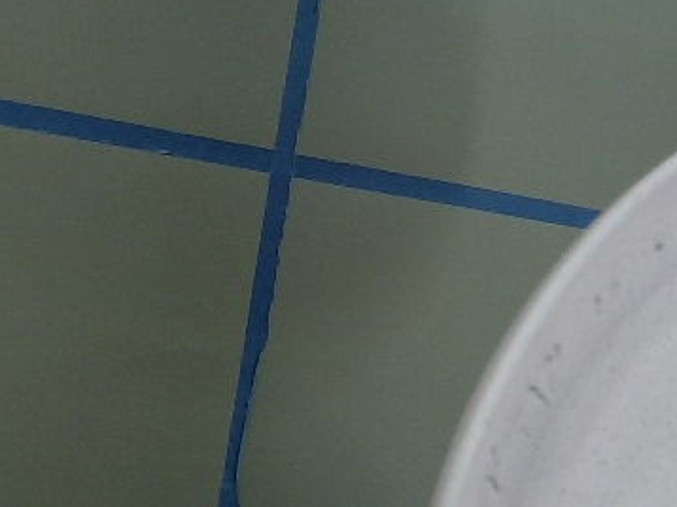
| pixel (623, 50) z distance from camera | 41 cm |
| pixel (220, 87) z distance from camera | 36 cm |
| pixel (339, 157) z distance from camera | 38 cm |
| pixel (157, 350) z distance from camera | 36 cm |
